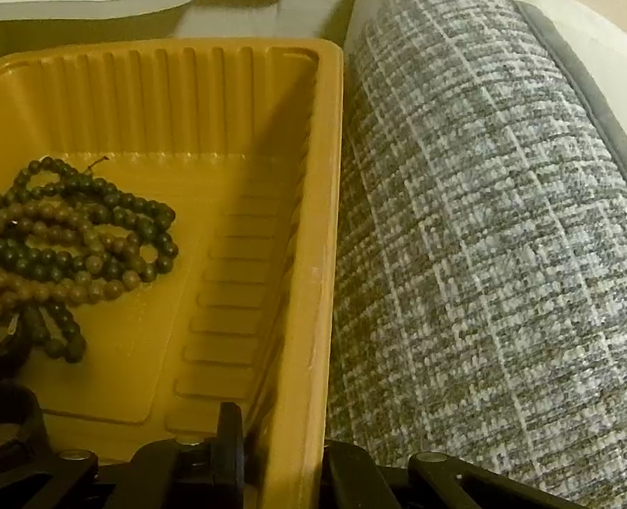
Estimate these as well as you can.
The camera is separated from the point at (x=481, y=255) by 6.6 inches.
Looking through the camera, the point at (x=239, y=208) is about 9.9 inches away.
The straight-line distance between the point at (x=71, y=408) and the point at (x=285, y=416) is 4.4 inches.
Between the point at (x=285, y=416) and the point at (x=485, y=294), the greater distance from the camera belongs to the point at (x=485, y=294).
